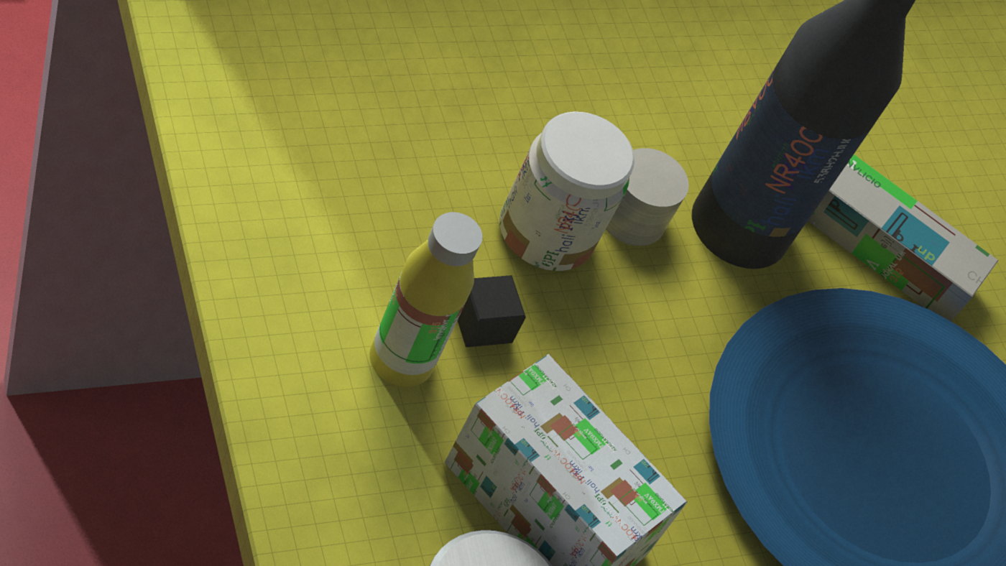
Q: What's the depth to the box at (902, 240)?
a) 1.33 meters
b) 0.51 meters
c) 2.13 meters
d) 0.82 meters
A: a
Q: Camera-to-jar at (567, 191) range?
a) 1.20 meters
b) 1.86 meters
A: a
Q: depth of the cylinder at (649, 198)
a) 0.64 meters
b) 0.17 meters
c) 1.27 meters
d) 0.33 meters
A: c
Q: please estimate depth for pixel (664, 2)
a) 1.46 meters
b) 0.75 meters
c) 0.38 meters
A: a
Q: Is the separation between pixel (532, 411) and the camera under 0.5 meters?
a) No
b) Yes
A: a
